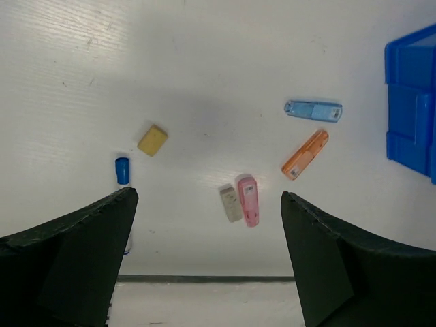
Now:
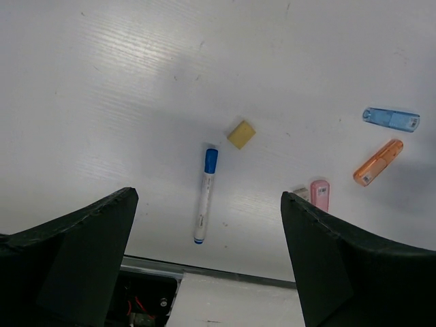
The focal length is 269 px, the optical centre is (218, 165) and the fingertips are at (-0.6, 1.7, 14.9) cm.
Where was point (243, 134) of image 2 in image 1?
[153, 140]
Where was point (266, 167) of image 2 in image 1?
[187, 171]
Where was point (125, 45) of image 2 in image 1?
out of view
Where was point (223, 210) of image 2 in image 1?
[147, 218]
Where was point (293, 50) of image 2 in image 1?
[198, 46]
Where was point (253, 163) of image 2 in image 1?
[172, 168]
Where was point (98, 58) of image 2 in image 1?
out of view
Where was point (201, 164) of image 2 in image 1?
[114, 174]
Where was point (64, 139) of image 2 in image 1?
out of view
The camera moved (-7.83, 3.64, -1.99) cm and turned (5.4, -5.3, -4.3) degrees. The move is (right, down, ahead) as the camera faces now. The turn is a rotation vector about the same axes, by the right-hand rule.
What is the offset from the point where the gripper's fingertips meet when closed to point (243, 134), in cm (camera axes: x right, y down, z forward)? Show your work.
In image 1: (153, 140)
Lens distortion: small
Corrected for the turn = (153, 140) rotated by (-5.4, 5.3, 4.3) degrees = (180, 162)
Parallax in x = 180 - 243 = -63 px
Pixels from centre = 180 - 218 = -38 px
Depth = (focal length * move right - pixels from centre * move ahead) / parallax = (269 * (-7.83) - (-38) * (-1.99)) / (-63) = (-2106.27 - 75.62) / (-63) = -2181.89 / (-63) = 34.6 cm
Right of the camera = (x - centre x) * depth / focal length = (243 - 218) * 34.6 / 269 = 3.2 cm
Down from the camera = (y - centre y) * depth / focal length = (134 - 165) * 34.6 / 269 = -4.0 cm
Offset = (right, down, depth) - fingertips = (3.2, -4.0, 34.6) - (-0.6, 1.7, 14.9) = (3.8, -5.7, 19.7) cm
Between the fingers? no
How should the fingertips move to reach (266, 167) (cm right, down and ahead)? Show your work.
In image 1: (187, 171)
Lens distortion: small
Corrected for the turn = (187, 171) rotated by (-5.4, 5.3, 4.3) degrees = (211, 195)
Parallax in x = 211 - 266 = -55 px
Pixels from centre = 211 - 218 = -7 px
Depth = (focal length * move right - pixels from centre * move ahead) / parallax = (269 * (-7.83) - (-7) * (-1.99)) / (-55) = (-2106.27 - 13.93) / (-55) = -2120.2 / (-55) = 38.5 cm
Right of the camera = (x - centre x) * depth / focal length = (266 - 218) * 38.5 / 269 = 6.9 cm
Down from the camera = (y - centre y) * depth / focal length = (167 - 165) * 38.5 / 269 = 0.3 cm
Offset = (right, down, depth) - fingertips = (6.9, 0.3, 38.5) - (-0.6, 1.7, 14.9) = (7.5, -1.4, 23.6) cm
Between the fingers? no
